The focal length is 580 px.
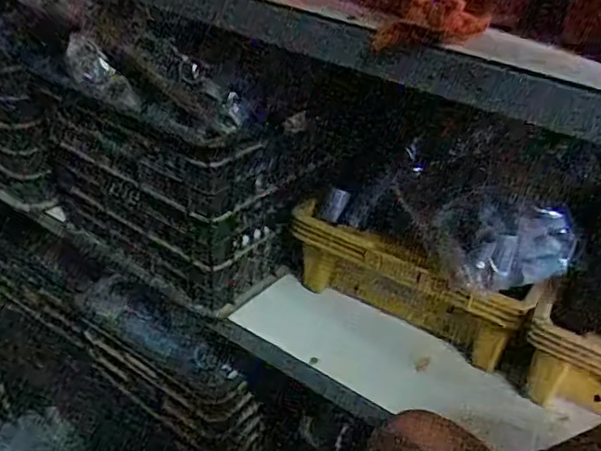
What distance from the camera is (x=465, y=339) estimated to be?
0.789m

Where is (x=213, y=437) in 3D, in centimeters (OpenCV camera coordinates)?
(-14.8, 36.3, 101.3)

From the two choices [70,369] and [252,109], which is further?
[70,369]

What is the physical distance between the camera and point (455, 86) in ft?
1.595

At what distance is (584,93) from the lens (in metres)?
0.427

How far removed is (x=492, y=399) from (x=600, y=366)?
148 millimetres

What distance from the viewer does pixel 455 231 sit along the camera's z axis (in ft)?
2.282

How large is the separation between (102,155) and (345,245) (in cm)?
36.6

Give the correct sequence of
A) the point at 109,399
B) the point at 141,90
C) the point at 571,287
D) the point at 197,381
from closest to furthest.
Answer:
the point at 571,287
the point at 141,90
the point at 197,381
the point at 109,399

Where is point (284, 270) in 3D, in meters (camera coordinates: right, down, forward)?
(-0.025, 0.070, 0.910)

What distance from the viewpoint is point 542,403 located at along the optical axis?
73.2cm

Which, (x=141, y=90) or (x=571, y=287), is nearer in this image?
(x=571, y=287)

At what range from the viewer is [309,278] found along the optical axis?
89.3cm

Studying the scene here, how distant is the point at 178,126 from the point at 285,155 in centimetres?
14.9

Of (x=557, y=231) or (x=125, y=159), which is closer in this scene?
(x=557, y=231)

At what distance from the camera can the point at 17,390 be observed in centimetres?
107.5

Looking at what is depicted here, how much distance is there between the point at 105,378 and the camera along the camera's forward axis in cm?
109.8

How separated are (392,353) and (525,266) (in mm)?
221

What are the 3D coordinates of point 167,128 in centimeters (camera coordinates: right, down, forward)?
(-18.0, -13.2, 80.8)

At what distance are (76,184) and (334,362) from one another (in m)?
0.489

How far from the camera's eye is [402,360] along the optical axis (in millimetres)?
788

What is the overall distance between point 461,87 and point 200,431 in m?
0.772

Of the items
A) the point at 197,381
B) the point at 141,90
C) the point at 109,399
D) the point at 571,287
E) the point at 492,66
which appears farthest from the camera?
the point at 109,399
